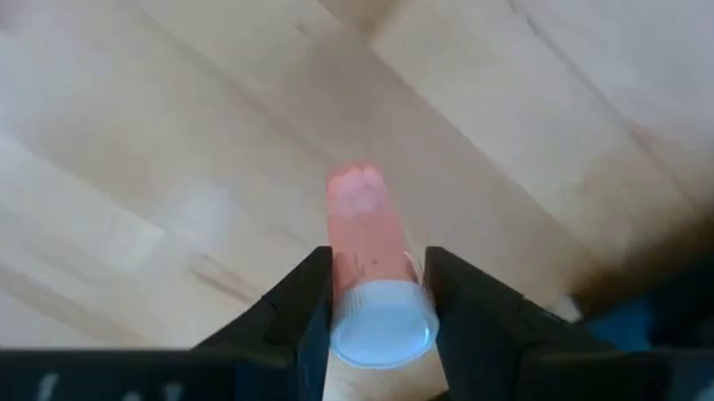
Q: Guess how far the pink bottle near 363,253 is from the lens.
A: 0.100 meters, roughly.
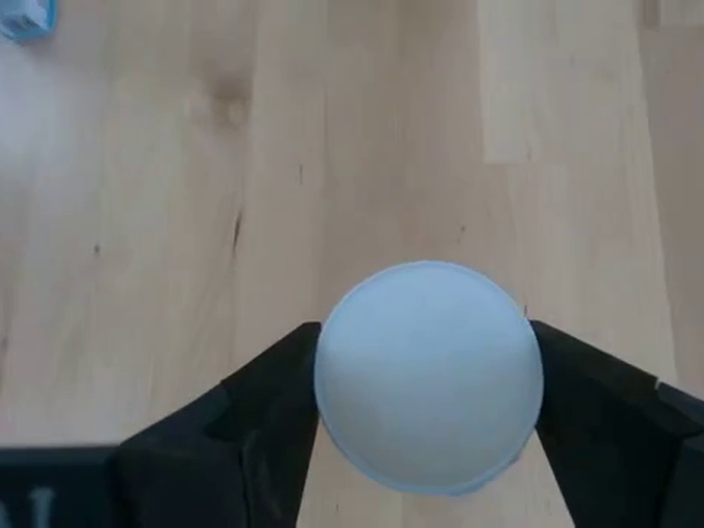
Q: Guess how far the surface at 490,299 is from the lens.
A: 0.094 meters, roughly.
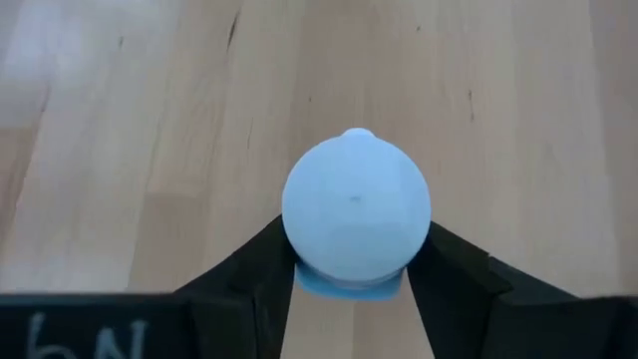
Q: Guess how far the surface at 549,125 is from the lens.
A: 0.196 meters, roughly.
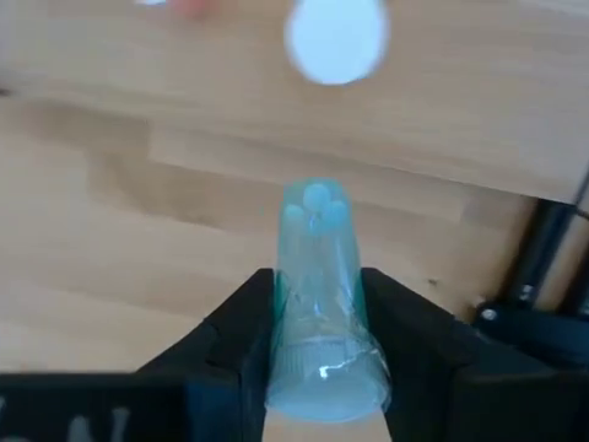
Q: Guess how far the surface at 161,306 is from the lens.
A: 0.366 meters, roughly.
